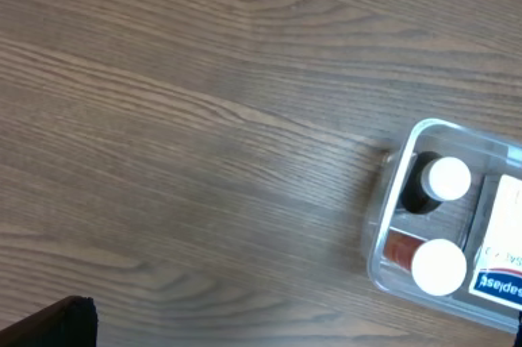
How far in front of the tool tip does the round white cap at (x=440, y=268) sit along the gripper's axis, ignoring sideways offset?
14.5cm

Which direction and how far sideways to align the fingertips with the round white cap at (x=440, y=268)?
8.4cm right

